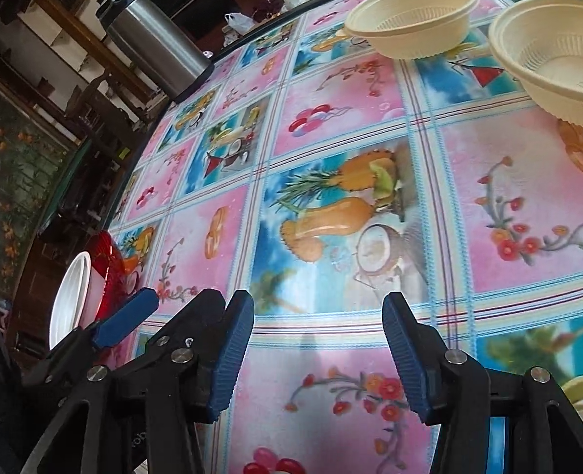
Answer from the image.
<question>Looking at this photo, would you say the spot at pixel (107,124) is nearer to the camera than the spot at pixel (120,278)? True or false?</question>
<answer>false</answer>
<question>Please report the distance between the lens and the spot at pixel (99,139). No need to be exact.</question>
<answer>roughly 47 inches</answer>
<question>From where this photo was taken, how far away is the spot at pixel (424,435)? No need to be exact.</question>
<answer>roughly 4 inches</answer>
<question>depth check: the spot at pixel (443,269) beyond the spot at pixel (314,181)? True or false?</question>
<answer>false</answer>
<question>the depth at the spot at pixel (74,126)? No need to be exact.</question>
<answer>roughly 104 inches</answer>
